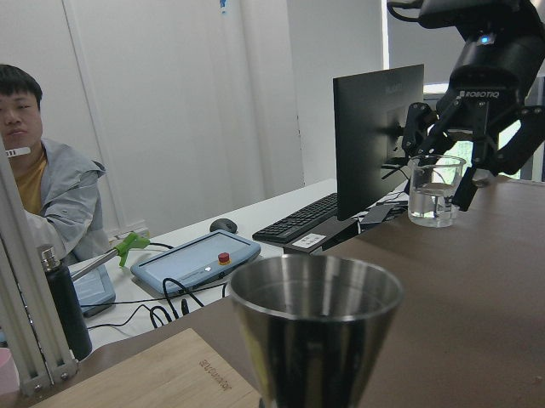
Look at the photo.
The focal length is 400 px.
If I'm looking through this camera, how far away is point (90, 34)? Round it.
2.2 metres

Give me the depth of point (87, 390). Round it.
0.5 metres

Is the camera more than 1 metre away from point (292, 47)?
yes

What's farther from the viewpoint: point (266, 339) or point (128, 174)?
point (128, 174)

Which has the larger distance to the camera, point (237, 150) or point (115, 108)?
point (237, 150)

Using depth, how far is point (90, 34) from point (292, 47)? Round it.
1.1 metres

